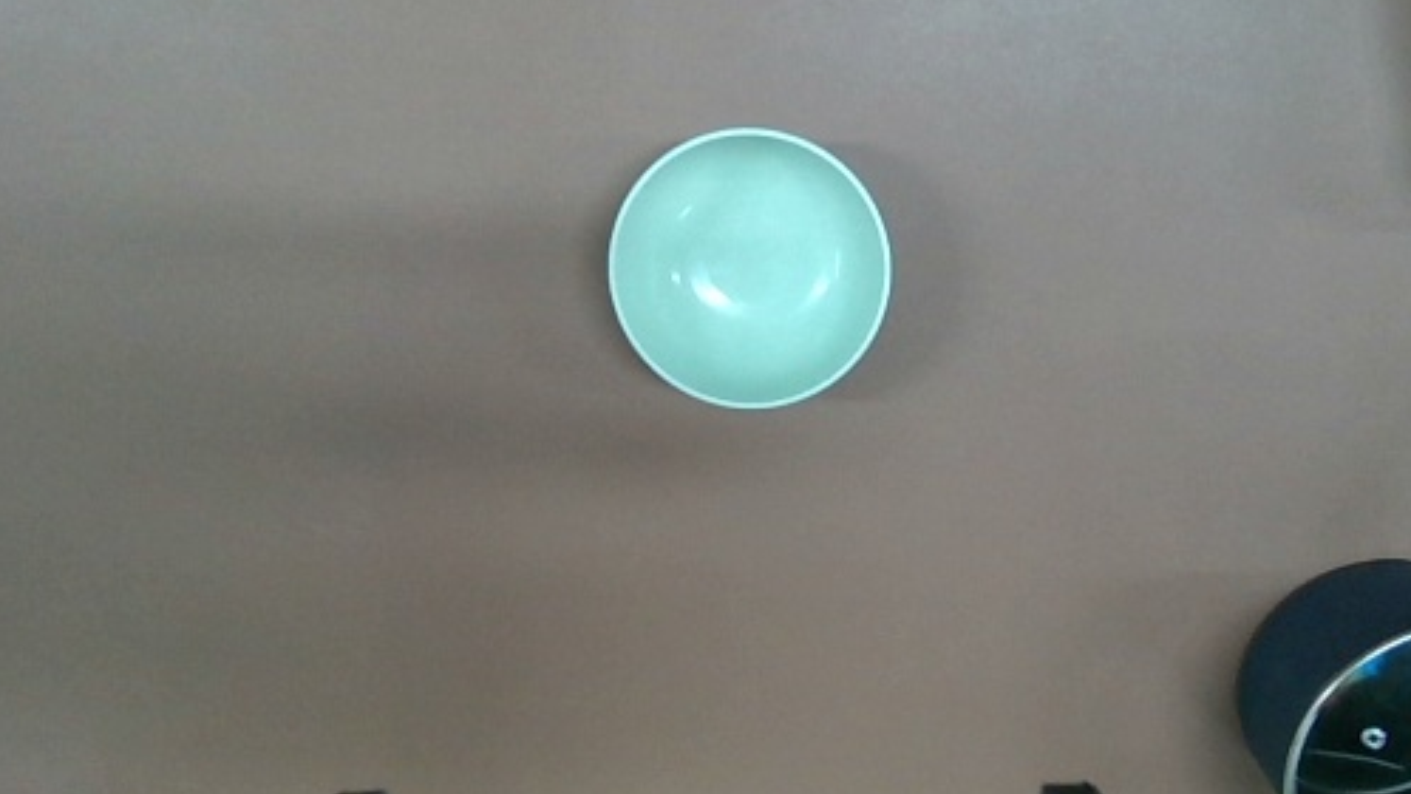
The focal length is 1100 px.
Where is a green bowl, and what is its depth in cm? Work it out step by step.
Pixel: (752, 270)
Edge pixels: (610, 267), (891, 267)
Size in pixels = 891 - 610 = 281 px
Actual size ≈ 13.9 cm
Depth = focal length × actual size / size in pixels = 1100 × 13.9 / 281 = 54.4 cm
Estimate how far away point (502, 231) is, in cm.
57.5
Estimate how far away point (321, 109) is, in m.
0.559
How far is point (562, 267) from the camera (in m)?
0.580
